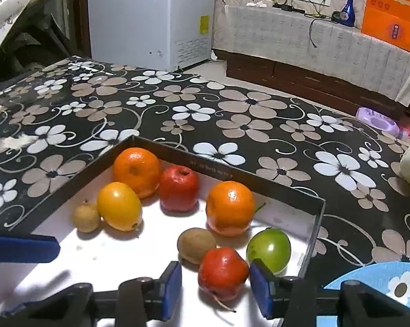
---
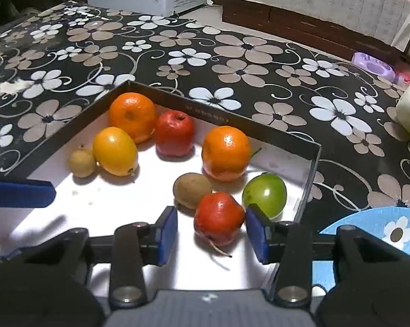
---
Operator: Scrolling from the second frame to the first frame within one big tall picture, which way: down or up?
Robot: up
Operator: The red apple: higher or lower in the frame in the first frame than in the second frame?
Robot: lower
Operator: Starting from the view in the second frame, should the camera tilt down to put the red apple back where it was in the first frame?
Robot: no
